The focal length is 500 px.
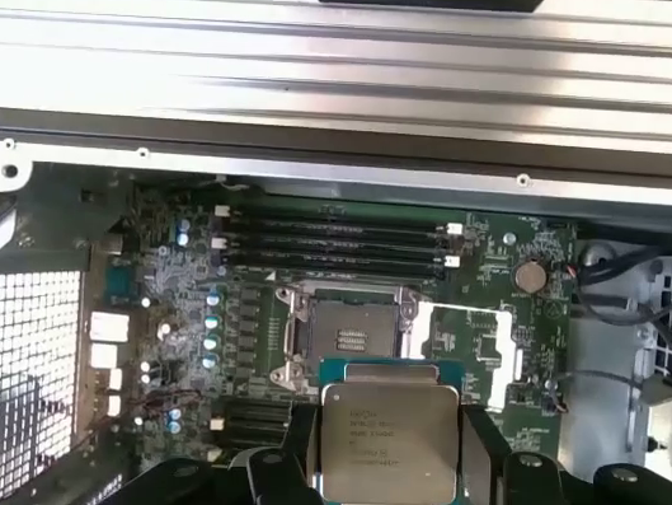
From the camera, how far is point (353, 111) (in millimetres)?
180

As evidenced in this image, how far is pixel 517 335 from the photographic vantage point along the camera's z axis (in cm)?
32.7

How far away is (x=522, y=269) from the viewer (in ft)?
1.058

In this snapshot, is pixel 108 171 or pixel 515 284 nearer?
pixel 108 171

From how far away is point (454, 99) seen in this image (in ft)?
0.581

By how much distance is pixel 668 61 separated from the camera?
0.562ft

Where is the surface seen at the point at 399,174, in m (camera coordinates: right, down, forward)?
(0.023, -0.028, 0.181)

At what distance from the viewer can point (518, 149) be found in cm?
17.8

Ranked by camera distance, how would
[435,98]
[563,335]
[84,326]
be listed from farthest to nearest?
[563,335] > [84,326] > [435,98]

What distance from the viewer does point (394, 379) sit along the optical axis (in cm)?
15.6

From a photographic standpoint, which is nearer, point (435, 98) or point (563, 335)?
point (435, 98)

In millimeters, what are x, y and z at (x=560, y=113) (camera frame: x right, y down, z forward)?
(79, -49, 175)

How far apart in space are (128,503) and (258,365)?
0.244m

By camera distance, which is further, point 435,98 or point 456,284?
point 456,284

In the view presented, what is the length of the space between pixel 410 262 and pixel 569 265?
0.104 metres

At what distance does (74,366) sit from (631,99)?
0.313 m

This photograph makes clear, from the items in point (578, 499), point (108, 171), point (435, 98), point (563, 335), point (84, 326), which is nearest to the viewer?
point (578, 499)

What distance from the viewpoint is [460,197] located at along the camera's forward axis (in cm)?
29.7

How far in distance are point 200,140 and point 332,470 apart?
0.399ft

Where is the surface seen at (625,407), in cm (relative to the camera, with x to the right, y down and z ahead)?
(20.2, 10.8, 33.9)

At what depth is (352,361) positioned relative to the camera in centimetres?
16.2

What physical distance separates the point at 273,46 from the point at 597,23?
113mm

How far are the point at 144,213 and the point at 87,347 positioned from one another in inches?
3.65
